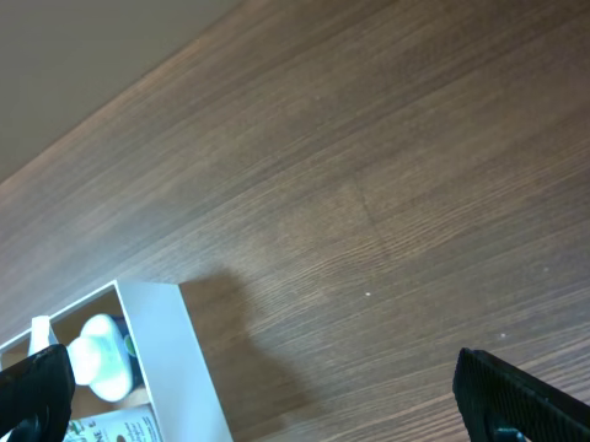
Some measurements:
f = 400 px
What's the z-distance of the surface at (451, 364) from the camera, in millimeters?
I'd estimate 361 millimeters.
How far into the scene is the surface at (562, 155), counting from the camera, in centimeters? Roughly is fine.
Depth: 37 centimeters.
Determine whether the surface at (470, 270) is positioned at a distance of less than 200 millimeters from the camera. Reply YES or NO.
NO
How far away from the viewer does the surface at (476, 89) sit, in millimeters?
Depth: 401 millimeters.
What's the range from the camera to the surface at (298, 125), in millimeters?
About 454 millimeters from the camera.
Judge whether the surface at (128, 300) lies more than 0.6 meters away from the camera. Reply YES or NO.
NO
